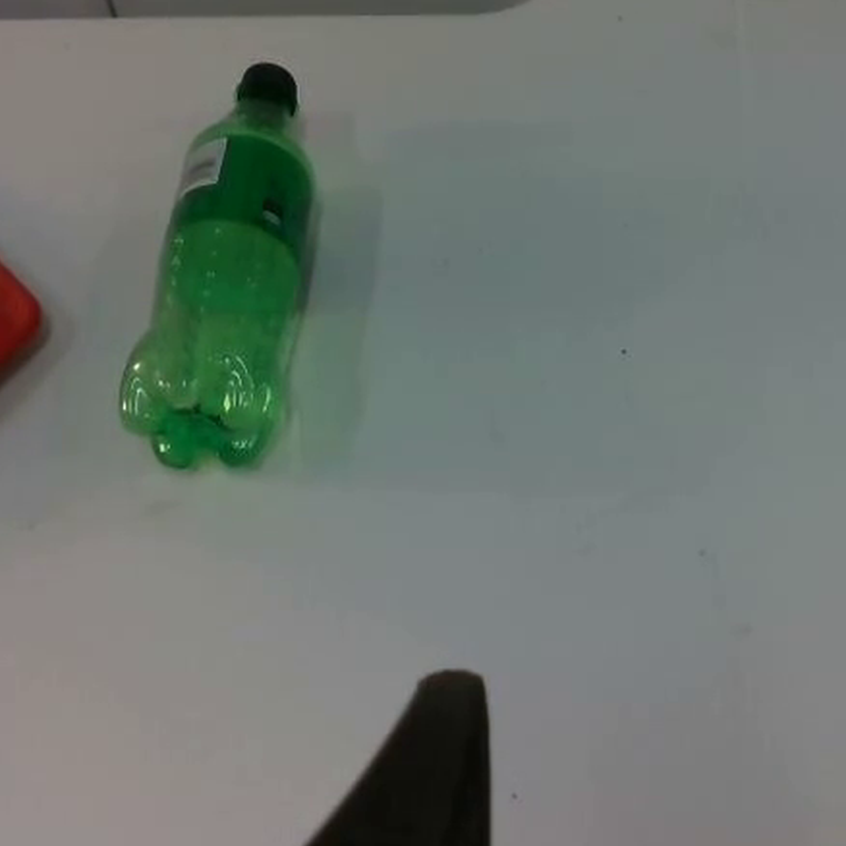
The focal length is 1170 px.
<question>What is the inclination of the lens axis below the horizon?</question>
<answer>Approx. 49 deg</answer>
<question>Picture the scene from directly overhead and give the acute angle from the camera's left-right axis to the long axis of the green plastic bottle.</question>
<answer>Approx. 83 deg</answer>
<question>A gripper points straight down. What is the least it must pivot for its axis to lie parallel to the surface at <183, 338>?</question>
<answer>Approx. 84 deg</answer>
